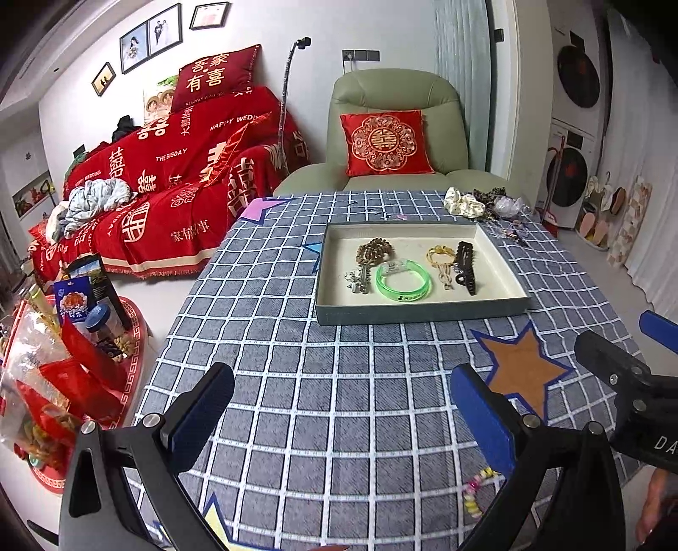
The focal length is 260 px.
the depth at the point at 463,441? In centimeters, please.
The camera is 20.0 cm from the point at 463,441.
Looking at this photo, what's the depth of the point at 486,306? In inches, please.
Approximately 11.6 in.
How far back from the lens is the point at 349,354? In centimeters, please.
It's about 28.8 cm away.
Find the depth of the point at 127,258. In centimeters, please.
The camera is 116.8 cm from the point at 127,258.
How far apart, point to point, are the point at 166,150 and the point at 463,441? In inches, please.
83.4 in or so.
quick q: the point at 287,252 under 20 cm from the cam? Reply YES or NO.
NO
